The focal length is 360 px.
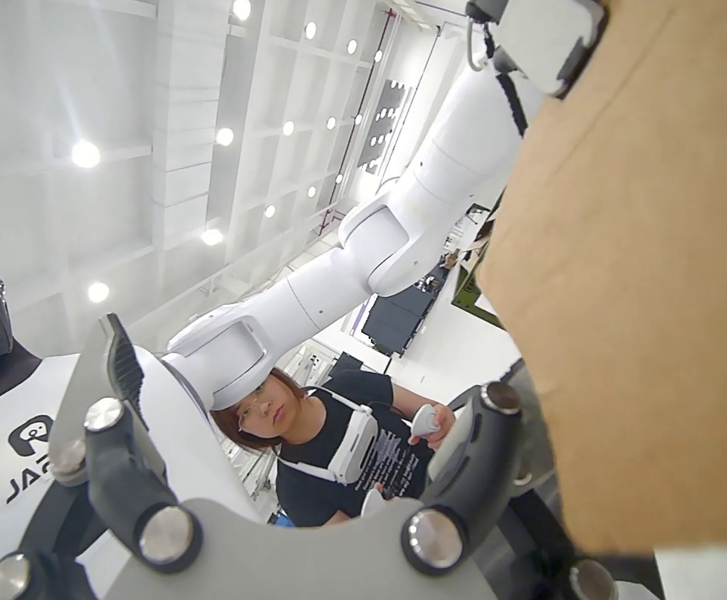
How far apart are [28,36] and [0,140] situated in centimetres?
89.0

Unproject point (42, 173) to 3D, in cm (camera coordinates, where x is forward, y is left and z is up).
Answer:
(288.3, 303.1, 120.2)

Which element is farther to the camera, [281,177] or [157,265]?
[281,177]

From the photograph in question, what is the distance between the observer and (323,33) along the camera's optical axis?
466.1cm

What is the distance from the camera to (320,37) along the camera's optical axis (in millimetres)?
4657

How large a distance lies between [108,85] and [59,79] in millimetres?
457

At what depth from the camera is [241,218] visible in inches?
202.36

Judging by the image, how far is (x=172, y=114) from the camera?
11.685ft

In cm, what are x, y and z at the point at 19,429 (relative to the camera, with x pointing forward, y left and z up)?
(23.4, 26.2, -10.0)

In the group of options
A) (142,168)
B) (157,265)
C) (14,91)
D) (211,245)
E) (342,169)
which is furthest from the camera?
(342,169)

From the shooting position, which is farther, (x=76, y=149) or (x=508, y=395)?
(x=76, y=149)

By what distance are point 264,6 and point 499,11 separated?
497.9 cm

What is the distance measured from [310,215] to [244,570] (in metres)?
6.701

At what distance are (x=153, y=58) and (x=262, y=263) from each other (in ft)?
10.829

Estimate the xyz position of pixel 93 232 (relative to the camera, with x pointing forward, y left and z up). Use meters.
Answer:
(3.575, 3.028, 0.768)

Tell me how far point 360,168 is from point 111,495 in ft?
22.181

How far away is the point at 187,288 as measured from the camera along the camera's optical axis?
4.924 meters

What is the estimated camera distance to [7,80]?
234.2 centimetres

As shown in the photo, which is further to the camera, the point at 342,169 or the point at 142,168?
the point at 342,169

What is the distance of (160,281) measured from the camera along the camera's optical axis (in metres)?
4.468

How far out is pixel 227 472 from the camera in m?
0.331

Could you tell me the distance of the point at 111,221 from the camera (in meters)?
3.710

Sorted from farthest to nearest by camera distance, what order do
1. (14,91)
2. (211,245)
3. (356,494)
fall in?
(211,245), (14,91), (356,494)
